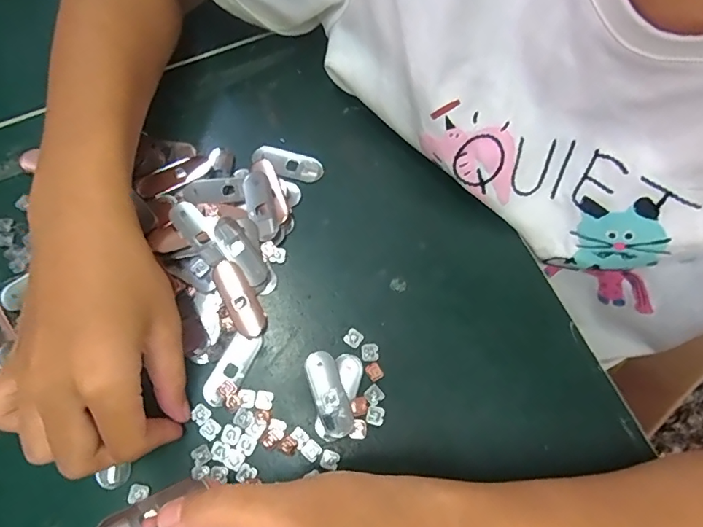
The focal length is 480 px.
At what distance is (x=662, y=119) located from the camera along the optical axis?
0.749ft

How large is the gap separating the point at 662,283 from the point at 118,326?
355 mm

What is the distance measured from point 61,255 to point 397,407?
0.632ft

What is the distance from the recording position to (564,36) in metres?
0.227

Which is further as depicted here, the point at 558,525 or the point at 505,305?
the point at 505,305

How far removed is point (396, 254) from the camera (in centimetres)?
31.1

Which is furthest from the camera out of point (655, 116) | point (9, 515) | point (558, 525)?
point (9, 515)

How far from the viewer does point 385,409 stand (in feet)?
0.912

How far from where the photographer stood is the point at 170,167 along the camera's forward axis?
326mm

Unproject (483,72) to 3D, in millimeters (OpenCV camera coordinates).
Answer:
(71, -102, 255)

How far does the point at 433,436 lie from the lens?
0.275 metres

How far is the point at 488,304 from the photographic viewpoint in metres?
0.302

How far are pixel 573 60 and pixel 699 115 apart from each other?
6.1cm

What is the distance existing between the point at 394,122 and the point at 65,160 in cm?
19.3

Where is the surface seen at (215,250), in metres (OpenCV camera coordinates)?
(-0.087, -0.008, 0.305)

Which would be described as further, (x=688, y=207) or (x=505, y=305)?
(x=505, y=305)

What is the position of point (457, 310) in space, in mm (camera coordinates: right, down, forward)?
(67, 30, 302)

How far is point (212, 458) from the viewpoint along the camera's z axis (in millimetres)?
267

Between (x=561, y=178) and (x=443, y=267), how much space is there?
89 millimetres

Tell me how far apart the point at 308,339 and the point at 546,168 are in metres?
0.178

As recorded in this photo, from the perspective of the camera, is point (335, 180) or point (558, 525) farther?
point (335, 180)

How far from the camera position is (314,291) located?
0.305 metres

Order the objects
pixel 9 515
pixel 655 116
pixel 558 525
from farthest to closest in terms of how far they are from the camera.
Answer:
pixel 9 515
pixel 655 116
pixel 558 525
